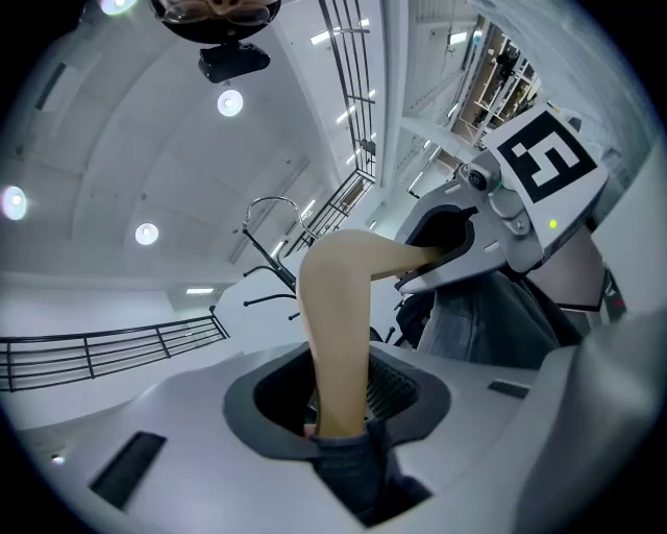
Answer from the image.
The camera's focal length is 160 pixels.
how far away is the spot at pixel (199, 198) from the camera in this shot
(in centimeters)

330.5 centimeters

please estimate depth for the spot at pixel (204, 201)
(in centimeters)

349.4 centimeters

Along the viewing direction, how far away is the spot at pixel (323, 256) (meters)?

0.096 meters

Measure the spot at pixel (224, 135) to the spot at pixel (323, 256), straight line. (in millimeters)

4834 millimeters

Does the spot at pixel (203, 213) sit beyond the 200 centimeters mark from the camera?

yes

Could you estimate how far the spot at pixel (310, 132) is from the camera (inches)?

153.6 inches

